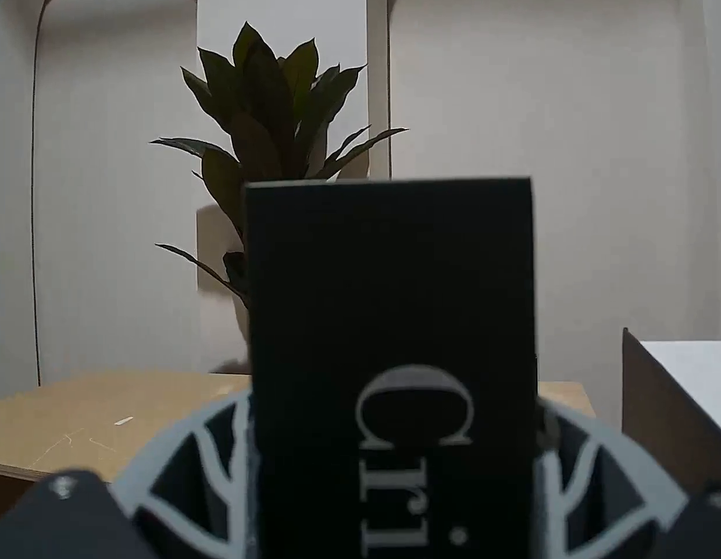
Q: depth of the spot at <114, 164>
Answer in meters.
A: Looks like 1.811 meters.
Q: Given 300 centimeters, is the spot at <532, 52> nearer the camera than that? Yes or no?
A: Yes
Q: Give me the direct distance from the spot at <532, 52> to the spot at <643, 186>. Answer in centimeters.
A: Just about 45.3 centimeters.
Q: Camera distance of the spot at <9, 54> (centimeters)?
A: Its depth is about 177.4 centimeters.
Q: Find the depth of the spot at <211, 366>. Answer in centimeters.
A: Roughly 154.1 centimeters from the viewpoint.
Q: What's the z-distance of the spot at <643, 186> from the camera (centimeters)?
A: Approximately 135.5 centimeters.
